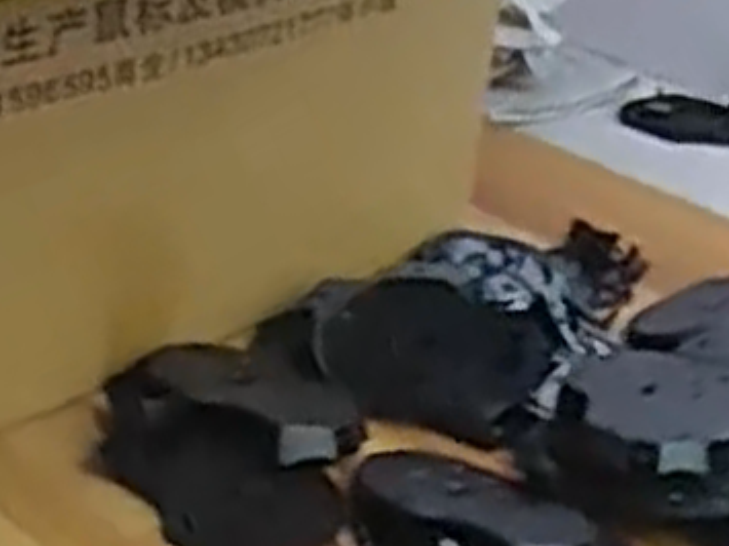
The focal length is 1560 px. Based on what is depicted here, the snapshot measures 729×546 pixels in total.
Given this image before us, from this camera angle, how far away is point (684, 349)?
799 millimetres

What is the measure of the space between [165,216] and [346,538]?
6.64 inches

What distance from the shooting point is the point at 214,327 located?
78.4 centimetres

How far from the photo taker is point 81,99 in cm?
65.1

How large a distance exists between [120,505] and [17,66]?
0.638 ft

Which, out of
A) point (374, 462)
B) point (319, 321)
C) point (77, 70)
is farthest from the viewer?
point (319, 321)

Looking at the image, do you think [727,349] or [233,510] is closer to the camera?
[233,510]

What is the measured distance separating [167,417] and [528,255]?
0.949 ft

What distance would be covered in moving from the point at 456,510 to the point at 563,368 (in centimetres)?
11.6

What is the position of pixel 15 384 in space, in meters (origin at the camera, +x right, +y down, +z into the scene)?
(-0.159, 0.051, 0.698)

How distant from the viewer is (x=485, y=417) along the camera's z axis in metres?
0.749

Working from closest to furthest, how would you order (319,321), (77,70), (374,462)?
(77,70), (374,462), (319,321)

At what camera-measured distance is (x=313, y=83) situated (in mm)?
759

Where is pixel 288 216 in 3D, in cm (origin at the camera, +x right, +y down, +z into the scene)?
(-3.9, -2.9, 79.1)

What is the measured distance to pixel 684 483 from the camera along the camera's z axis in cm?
68.9

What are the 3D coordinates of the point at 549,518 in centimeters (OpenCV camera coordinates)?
(7.8, 10.4, 67.0)

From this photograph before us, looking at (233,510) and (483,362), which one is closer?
(233,510)

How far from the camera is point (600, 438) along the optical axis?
0.694 meters

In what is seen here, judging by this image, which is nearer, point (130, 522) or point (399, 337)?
point (130, 522)

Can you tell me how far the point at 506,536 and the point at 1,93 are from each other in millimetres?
276

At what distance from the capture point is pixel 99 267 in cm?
69.4

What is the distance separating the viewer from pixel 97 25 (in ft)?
2.115

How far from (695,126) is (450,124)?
15.06 inches
